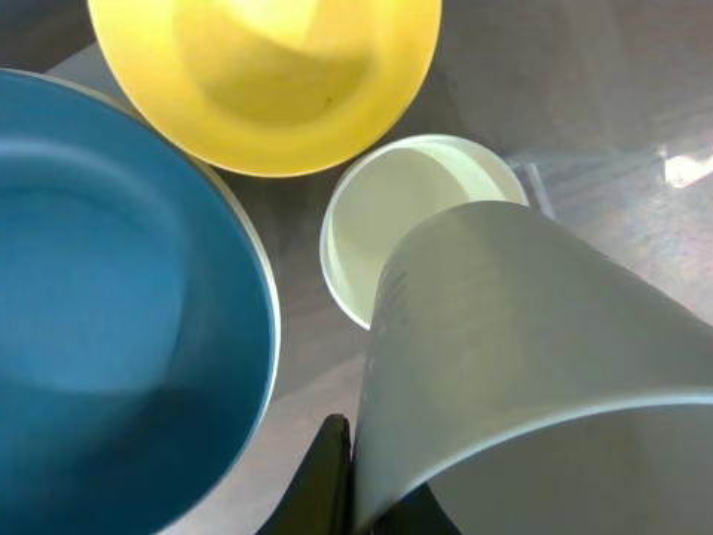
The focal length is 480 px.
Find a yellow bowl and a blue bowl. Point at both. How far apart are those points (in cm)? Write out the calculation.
Yellow bowl: pixel (271, 82), depth ≈ 22.0 cm
Blue bowl: pixel (83, 311), depth ≈ 23.1 cm
Gap across the image ≈ 14.0 cm
Depth gap = 23.1 - 22.0 = 1.1 cm
Total distance = sqrt(gap across the image^2 + depth gap^2) = sqrt(14.0^2 + 1.1^2) = 14.0 cm
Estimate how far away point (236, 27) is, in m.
0.213
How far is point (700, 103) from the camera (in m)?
0.266
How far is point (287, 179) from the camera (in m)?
0.249
